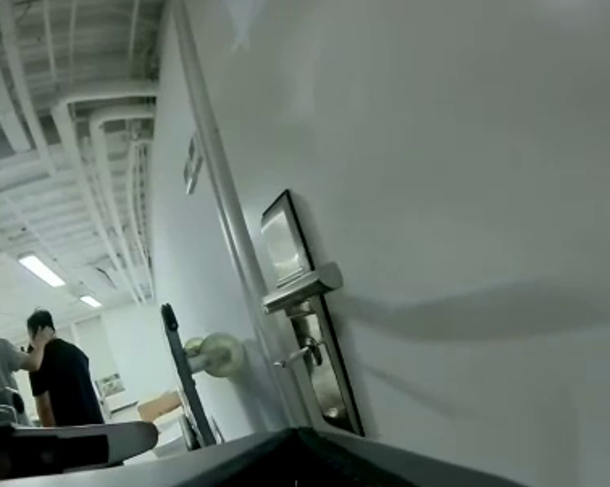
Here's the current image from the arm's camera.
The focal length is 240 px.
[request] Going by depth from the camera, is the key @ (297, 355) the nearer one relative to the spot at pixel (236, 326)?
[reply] yes
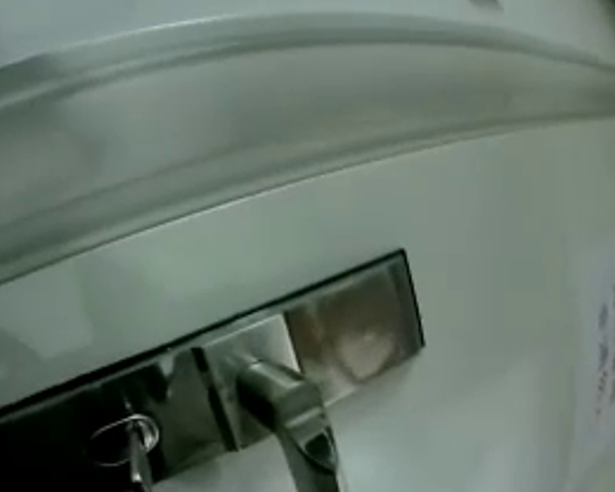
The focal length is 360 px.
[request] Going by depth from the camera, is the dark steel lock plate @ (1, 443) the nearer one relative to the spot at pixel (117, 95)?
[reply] yes
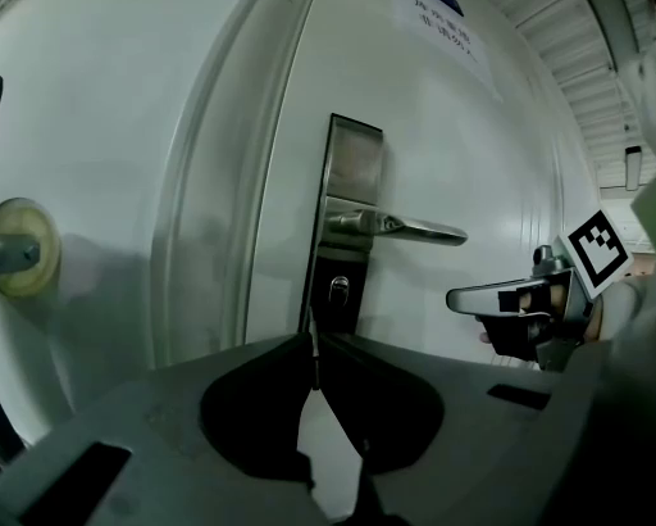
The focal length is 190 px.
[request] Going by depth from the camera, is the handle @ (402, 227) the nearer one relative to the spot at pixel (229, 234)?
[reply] yes
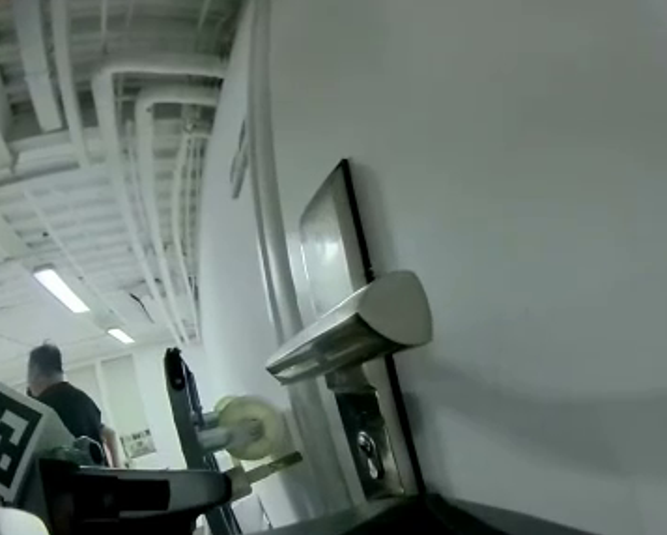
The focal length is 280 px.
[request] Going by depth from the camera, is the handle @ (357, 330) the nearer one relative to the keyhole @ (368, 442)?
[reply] yes
